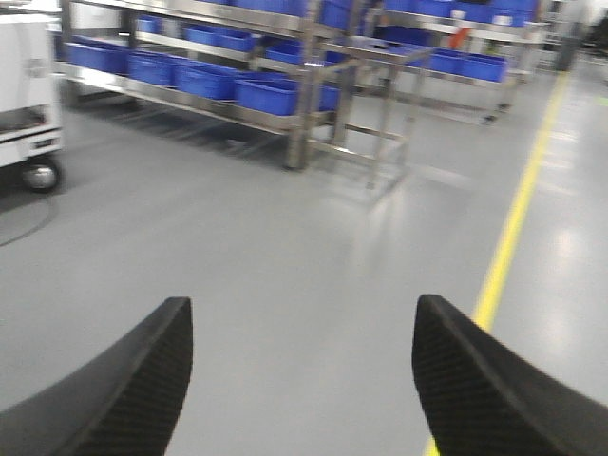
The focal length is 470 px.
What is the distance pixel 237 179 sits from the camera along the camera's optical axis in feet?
9.12

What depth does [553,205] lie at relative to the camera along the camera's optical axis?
2.92 m

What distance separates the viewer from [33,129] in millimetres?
2197

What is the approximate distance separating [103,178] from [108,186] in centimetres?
12.7

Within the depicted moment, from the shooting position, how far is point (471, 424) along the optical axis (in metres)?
0.09

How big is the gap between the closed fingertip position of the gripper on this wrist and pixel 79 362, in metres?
1.50

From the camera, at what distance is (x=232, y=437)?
4.046ft

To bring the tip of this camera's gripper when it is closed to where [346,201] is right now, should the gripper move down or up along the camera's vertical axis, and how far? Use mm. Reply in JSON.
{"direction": "up", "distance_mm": 91}

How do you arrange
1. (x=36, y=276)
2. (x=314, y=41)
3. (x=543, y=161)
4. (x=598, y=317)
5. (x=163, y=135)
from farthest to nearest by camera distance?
(x=543, y=161)
(x=163, y=135)
(x=314, y=41)
(x=598, y=317)
(x=36, y=276)

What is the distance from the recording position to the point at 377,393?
4.669ft

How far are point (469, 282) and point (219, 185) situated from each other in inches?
56.19

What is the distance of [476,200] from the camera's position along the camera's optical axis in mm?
2856

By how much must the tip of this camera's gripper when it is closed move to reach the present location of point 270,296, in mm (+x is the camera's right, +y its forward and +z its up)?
(-128, 1667, -291)

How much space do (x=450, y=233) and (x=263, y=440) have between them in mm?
1555

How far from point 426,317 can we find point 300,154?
290.1 cm

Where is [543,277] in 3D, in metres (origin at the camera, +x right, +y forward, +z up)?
(1.080, 2.134, -0.294)

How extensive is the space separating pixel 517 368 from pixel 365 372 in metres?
1.50

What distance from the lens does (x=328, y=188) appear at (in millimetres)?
2801

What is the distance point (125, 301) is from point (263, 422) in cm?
69.7

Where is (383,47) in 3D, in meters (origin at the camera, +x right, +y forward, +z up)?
(0.472, 2.811, 0.989)

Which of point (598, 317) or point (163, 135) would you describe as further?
point (163, 135)

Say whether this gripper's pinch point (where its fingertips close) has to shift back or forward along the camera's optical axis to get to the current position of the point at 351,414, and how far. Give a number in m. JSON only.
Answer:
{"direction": "forward", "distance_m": 1.223}

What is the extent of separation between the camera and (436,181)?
10.108ft

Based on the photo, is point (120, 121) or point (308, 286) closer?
point (308, 286)

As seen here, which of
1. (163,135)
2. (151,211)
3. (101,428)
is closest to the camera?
(101,428)

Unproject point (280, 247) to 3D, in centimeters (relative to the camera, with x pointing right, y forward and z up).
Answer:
(-10.5, 212.5, -15.8)

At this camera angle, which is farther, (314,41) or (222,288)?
(314,41)
